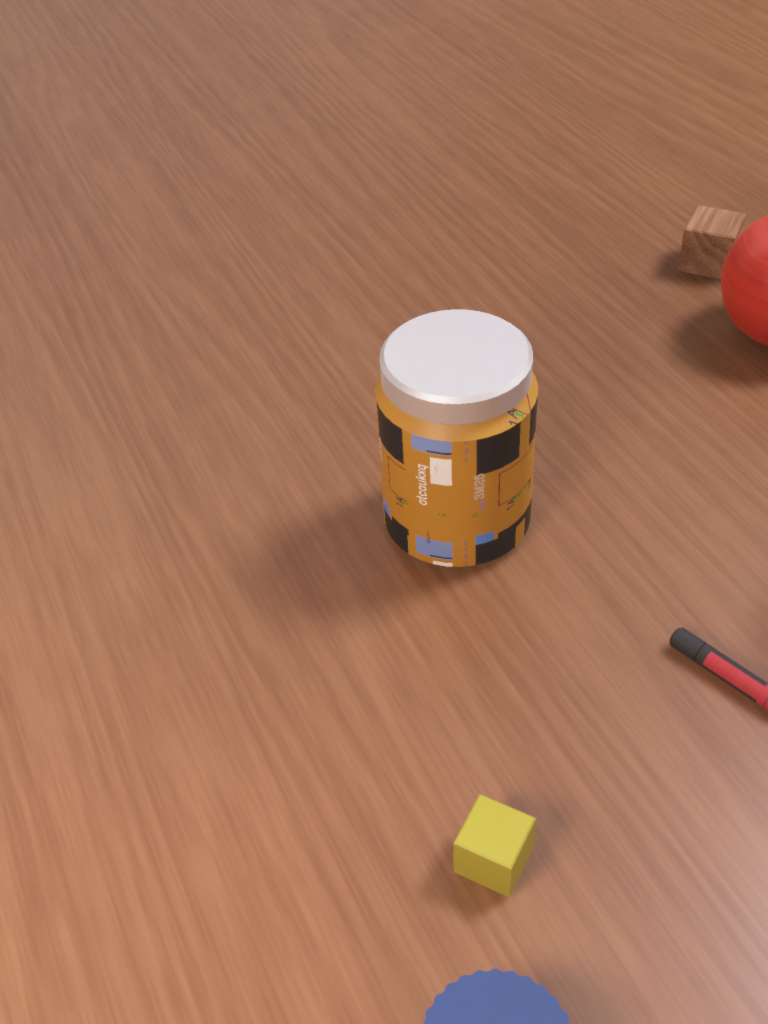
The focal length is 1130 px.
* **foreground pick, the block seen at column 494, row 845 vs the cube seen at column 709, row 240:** The block
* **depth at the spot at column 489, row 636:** 20.0 inches
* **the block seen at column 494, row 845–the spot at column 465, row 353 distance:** 8.0 inches
